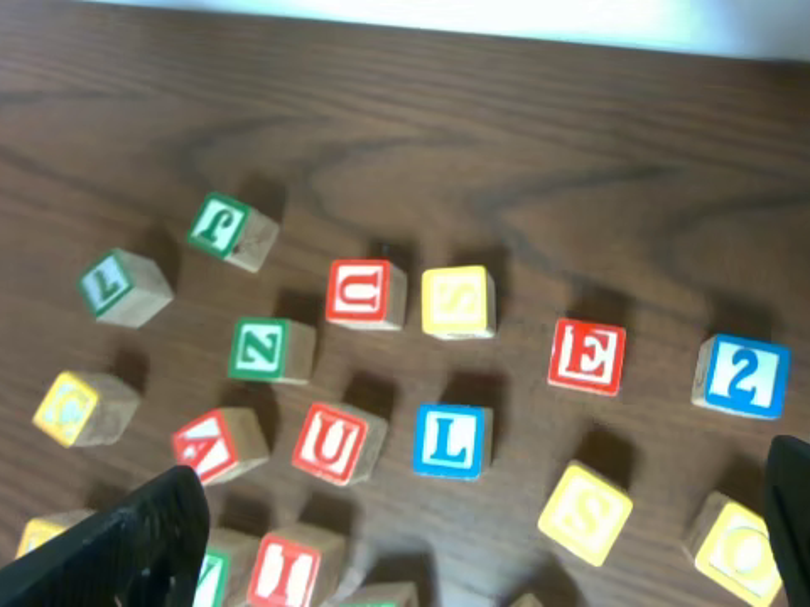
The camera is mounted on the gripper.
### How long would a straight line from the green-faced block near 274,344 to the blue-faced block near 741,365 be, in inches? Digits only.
8.3

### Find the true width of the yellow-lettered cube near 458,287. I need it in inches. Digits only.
1.3

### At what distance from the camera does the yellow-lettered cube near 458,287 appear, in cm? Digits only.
25.5

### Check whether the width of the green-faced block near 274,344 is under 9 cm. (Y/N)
Y

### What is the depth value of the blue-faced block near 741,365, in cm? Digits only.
22.4

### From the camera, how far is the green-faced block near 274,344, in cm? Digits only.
26.8

